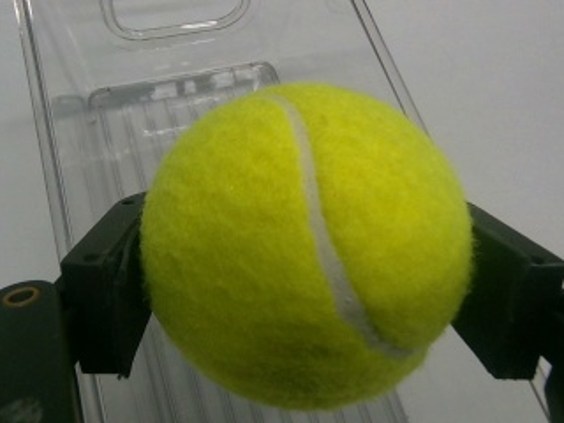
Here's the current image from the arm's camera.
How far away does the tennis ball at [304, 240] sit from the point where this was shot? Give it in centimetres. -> 6.0
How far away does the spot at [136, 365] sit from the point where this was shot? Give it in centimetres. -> 14.9
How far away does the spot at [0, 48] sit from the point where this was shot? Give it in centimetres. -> 17.7
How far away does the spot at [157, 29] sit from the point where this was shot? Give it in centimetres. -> 18.7
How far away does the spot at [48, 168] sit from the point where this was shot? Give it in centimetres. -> 16.1
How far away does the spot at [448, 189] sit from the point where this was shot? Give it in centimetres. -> 7.3
